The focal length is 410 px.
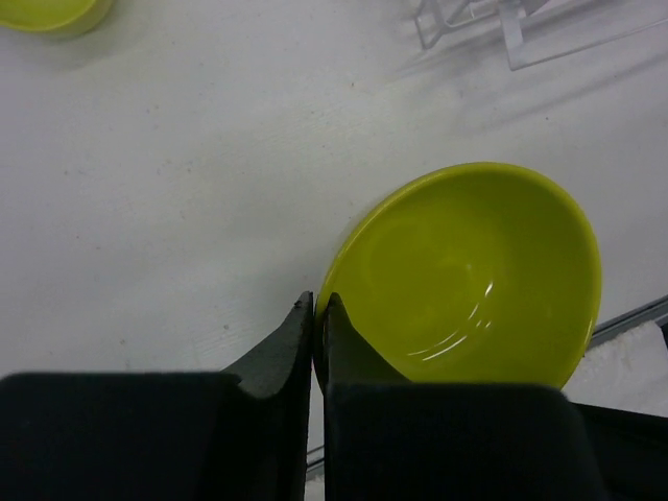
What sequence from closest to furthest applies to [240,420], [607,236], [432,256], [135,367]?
[240,420] < [432,256] < [135,367] < [607,236]

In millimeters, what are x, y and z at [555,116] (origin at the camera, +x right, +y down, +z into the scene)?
(208, -133, 389)

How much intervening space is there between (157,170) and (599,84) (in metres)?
0.423

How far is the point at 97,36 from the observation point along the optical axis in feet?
1.092

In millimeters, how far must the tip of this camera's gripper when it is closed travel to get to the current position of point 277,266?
232

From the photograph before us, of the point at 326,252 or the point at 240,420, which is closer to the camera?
the point at 240,420

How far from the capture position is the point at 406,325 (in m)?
0.183

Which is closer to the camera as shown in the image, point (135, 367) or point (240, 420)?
point (240, 420)

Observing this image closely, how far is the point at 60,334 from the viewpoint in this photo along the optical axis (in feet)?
1.175

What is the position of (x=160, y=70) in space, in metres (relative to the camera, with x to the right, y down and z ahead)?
(-0.153, -0.155, 0.342)

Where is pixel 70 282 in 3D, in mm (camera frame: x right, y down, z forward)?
(-237, 25, 354)

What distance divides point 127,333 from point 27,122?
196mm

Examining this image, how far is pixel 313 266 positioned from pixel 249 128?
5.32 inches

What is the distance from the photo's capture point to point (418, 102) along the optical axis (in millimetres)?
372

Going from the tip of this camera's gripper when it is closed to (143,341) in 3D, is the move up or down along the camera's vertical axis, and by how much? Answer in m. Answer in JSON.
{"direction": "down", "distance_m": 0.056}

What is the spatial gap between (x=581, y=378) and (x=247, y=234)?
370 millimetres

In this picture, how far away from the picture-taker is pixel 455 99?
37.6 cm

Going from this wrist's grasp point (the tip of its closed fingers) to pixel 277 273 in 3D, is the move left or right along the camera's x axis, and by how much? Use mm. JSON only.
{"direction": "left", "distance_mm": 50}

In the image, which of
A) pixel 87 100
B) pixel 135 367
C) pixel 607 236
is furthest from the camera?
pixel 607 236

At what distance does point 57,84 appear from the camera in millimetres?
334

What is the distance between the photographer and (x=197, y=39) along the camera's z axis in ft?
1.123

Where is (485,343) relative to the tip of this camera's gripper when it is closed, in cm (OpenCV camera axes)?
(7.4, 1.6, 3.4)

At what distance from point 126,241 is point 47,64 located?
0.157 meters

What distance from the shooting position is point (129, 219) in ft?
1.160

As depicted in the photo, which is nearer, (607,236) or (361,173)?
(361,173)

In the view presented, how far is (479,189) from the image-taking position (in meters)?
0.162
